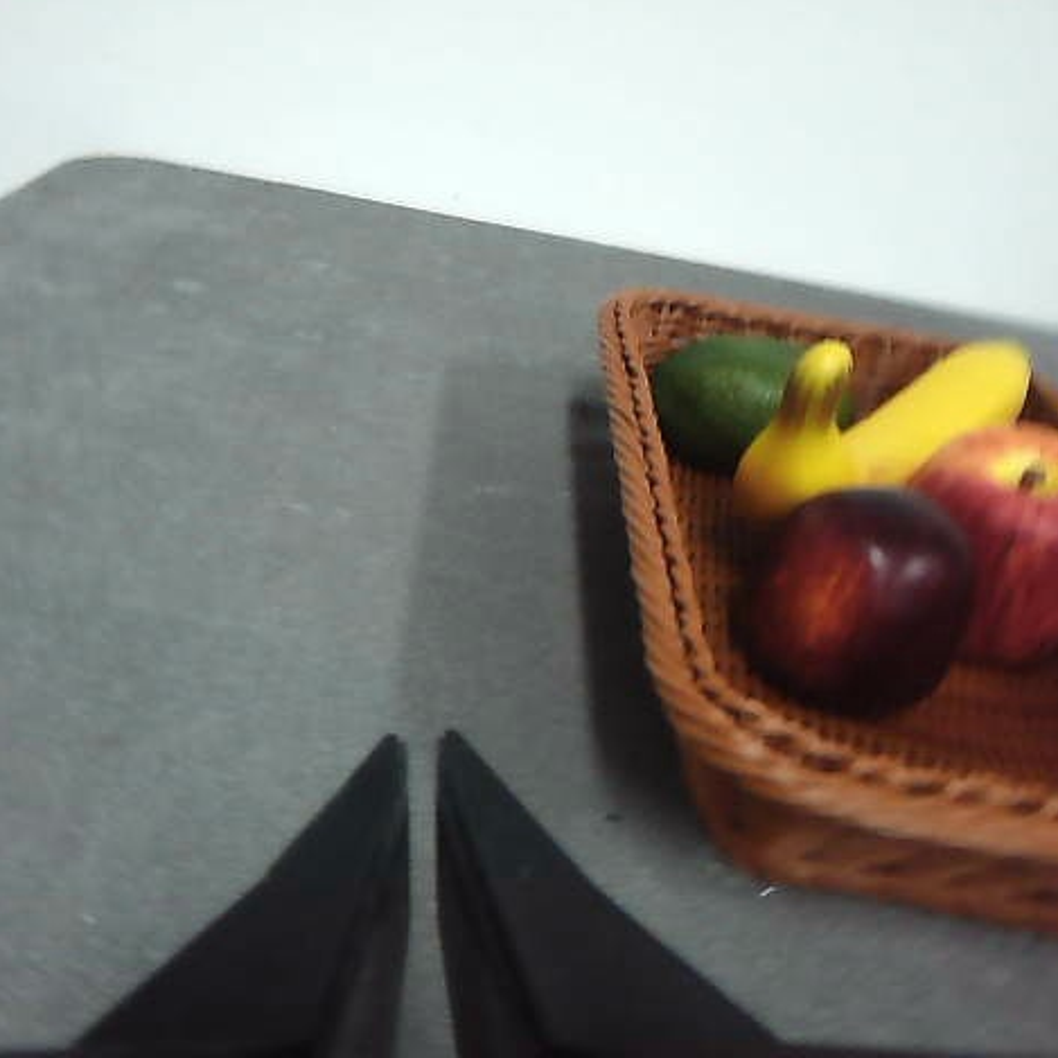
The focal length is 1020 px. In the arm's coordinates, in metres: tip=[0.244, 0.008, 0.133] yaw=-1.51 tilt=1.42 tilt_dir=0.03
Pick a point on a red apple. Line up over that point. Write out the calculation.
Red apple: pixel (1036, 535)
Where the gripper would land: below the picture
Offset right in the picture ≈ 0.191 m
Offset up in the picture ≈ 0.172 m
Picture right, in the arm's axes = (cos(yaw), sin(yaw)) = (cos(-1.51), sin(-1.51)) = (0.061, -0.998)
Picture up, in the arm's axes = (-sin(yaw), cos(yaw)) = (0.998, 0.061)
Move = offset right * picture right + offset up * picture up = 0.191 * (0.061, -0.998) + 0.172 * (0.998, 0.061) = (0.183, -0.180) m
New position = tip + move = (0.244, 0.008) + (0.183, -0.180) = (0.427, -0.172) m
Distance to move = sqrt(0.183^2 + (-0.180)^2) = 0.257 m
Lined up to begin with (within 0.02 m)? 0.257 >= 0.02, so no
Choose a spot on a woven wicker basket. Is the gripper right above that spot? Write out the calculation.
Woven wicker basket: pixel (862, 824)
Where the gripper would land: below the picture
Offset right in the picture ≈ 0.103 m
Offset up in the picture ≈ 0.065 m
Picture right, in the arm's axes = (cos(yaw), sin(yaw)) = (cos(-1.51), sin(-1.51)) = (0.061, -0.998)
Picture up, in the arm's axes = (-sin(yaw), cos(yaw)) = (0.998, 0.061)
Move = offset right * picture right + offset up * picture up = 0.103 * (0.061, -0.998) + 0.065 * (0.998, 0.061) = (0.071, -0.099) m
New position = tip + move = (0.244, 0.008) + (0.071, -0.099) = (0.315, -0.091) m
Distance to move = sqrt(0.071^2 + (-0.099)^2) = 0.122 m
Lined up (within 0.02 m)? 0.122 >= 0.02, so no
